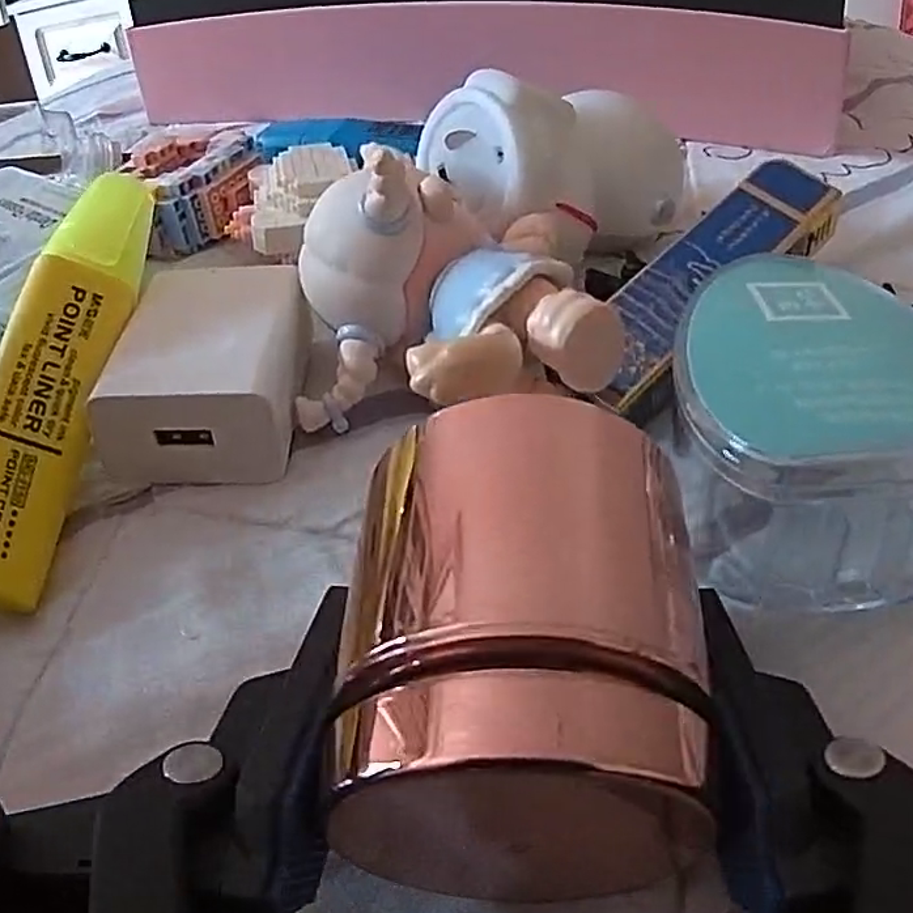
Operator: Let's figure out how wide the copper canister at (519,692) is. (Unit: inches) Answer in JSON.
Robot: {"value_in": 1.6}
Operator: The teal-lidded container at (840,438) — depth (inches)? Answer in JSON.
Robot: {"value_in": 4.1}
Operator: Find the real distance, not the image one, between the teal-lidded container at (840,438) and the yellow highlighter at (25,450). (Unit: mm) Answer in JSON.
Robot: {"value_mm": 140}
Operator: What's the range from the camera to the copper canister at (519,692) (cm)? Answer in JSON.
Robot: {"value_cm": 7.4}
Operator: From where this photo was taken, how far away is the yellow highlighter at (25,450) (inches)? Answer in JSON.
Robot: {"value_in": 5.2}
